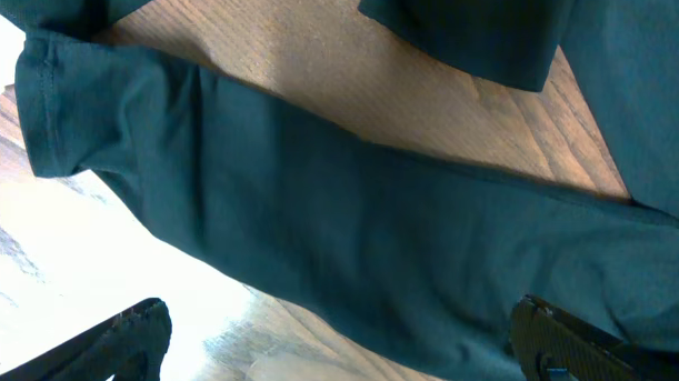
- When you look at this picture and think about how far things are from the camera, which would you say is nearer, the surface at [617, 72] or the surface at [205, 23]?
- the surface at [205, 23]
- what is distance of the surface at [428, 72] to the camera
- 21.7 cm
- How far does the camera sit from the surface at [71, 308]?
- 20.5 cm
